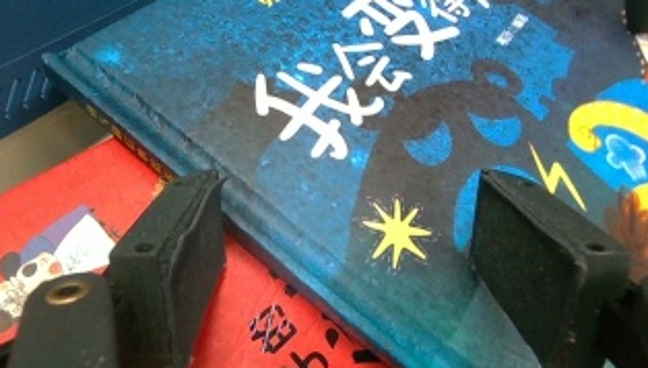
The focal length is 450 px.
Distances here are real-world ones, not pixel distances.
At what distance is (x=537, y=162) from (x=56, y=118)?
156 millimetres

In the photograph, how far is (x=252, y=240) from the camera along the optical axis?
0.305 ft

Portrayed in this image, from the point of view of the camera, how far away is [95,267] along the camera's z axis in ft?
0.331

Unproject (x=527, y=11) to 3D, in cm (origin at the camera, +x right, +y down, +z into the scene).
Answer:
(7.7, -6.5, 17.1)

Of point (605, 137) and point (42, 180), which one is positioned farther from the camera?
point (605, 137)

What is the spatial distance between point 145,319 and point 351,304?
3.9 cm

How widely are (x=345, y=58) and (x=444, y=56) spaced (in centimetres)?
3.4

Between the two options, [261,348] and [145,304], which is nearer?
[145,304]

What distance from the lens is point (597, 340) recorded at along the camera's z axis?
0.069m

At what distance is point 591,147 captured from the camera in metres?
0.129

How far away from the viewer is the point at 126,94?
4.14 inches

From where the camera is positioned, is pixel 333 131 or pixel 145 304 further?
pixel 333 131

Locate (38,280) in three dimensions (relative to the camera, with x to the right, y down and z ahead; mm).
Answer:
(-64, 21, 97)

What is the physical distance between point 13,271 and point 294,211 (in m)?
0.064

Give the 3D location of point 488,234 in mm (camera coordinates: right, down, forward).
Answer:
(32, 10, 90)

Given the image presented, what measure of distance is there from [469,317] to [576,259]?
3.0 cm

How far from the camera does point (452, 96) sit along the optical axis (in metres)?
0.131

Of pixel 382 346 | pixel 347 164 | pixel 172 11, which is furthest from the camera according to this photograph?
pixel 172 11

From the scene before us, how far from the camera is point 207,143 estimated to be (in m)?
0.101

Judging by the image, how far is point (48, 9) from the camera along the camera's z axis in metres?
0.129

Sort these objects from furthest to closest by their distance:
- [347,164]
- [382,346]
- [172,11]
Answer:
[172,11], [347,164], [382,346]

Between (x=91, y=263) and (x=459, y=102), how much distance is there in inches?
4.15

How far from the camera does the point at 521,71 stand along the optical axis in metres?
0.148
